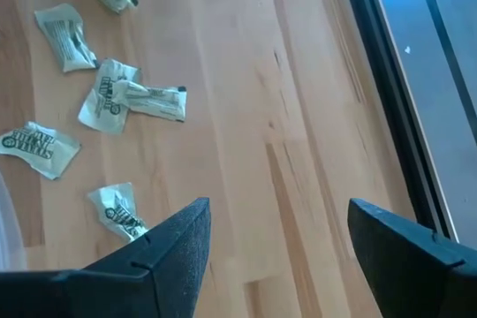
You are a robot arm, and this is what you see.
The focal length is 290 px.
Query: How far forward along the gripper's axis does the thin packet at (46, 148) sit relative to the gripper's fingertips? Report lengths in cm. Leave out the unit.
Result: 10.5
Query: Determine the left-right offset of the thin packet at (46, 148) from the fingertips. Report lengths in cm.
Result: 16.7 left
